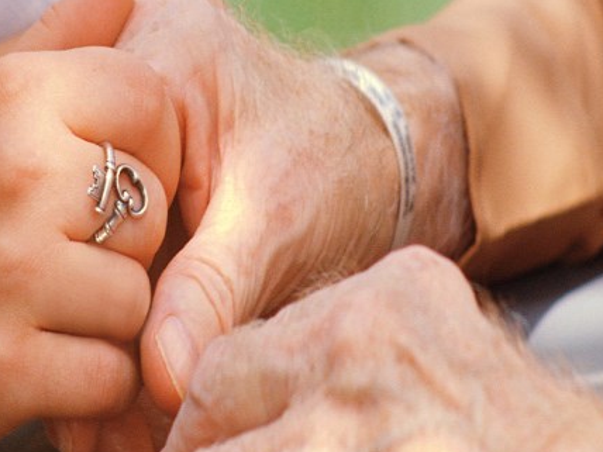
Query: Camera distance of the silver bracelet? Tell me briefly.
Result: 978 mm from the camera.
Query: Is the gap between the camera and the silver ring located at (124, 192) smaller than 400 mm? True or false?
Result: false
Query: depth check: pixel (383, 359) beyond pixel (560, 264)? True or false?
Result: false
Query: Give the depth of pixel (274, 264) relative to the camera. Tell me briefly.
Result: Around 903 mm.
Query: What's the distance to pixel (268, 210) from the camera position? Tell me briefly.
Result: About 907 mm from the camera.
